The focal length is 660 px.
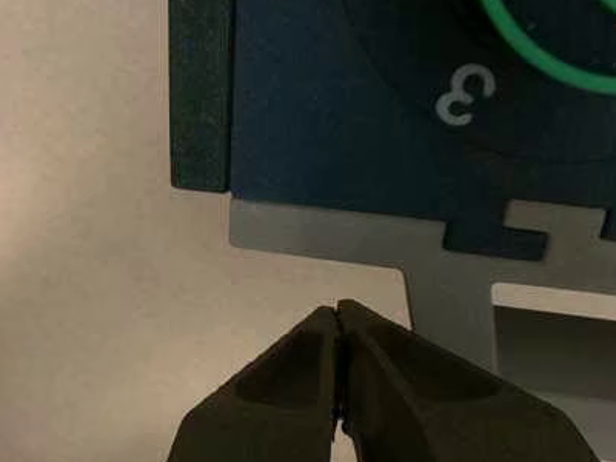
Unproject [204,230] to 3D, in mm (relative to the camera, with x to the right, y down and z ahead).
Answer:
(-32, 0, 203)

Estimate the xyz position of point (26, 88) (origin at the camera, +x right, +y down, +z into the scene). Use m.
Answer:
(-0.083, -0.042, 0.190)

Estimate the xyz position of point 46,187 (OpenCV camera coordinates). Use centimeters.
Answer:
(-8.2, -1.4, 20.3)

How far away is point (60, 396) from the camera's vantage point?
24.0 centimetres

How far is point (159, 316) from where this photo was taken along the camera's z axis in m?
0.219

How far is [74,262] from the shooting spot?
214 millimetres

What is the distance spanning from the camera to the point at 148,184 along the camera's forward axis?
0.198 m

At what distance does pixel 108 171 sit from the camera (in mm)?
198

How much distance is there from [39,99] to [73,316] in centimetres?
7.5

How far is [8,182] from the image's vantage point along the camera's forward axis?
0.204 meters

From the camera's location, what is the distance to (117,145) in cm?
19.4

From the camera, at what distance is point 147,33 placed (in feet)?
0.586

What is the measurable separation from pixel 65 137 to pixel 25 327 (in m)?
0.074

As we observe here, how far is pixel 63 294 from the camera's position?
220 millimetres
